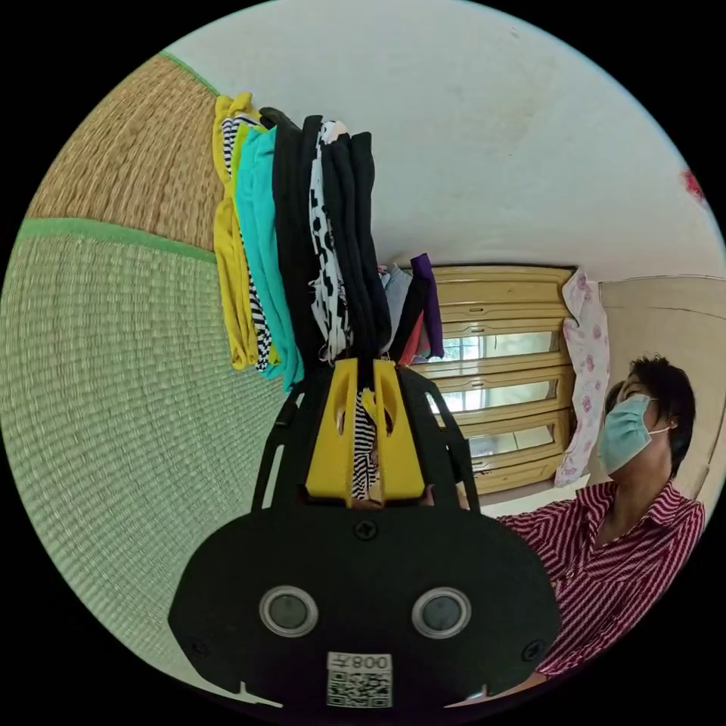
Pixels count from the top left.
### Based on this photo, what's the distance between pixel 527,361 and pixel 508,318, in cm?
Around 41.1cm, point to point.

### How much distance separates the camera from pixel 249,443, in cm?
26.4cm, roughly.

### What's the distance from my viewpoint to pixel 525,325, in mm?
Roughly 1409mm from the viewpoint.

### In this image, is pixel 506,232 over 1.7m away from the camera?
nope

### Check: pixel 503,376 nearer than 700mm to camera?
nope

